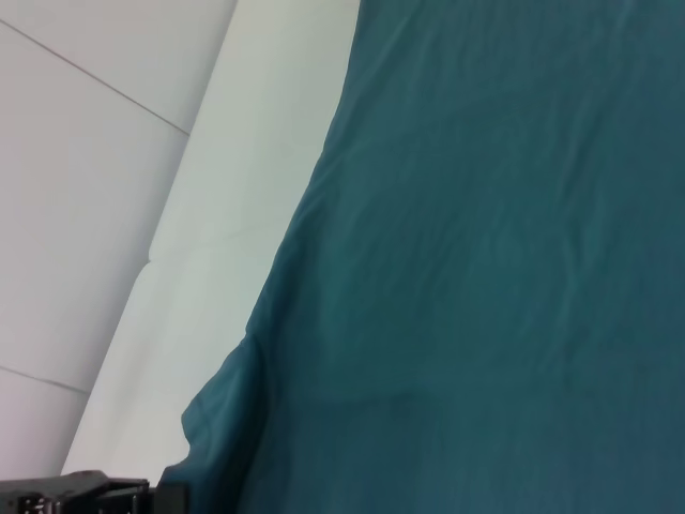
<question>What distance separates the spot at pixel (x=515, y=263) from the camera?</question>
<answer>Along the camera's viewing axis, the spot at pixel (x=515, y=263) is 372 millimeters out.</answer>
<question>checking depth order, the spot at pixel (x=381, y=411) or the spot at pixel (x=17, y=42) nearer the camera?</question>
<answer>Of the spot at pixel (x=381, y=411) and the spot at pixel (x=17, y=42), the shallower in depth is the spot at pixel (x=381, y=411).</answer>
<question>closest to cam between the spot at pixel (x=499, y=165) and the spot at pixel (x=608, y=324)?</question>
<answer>In this photo, of the spot at pixel (x=499, y=165) and the spot at pixel (x=608, y=324), the one closer to the camera is the spot at pixel (x=608, y=324).</answer>
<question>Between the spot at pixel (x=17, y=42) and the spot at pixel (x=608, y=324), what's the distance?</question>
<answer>A string stretched from the spot at pixel (x=17, y=42) to the spot at pixel (x=608, y=324) would measure 773 millimeters.</answer>
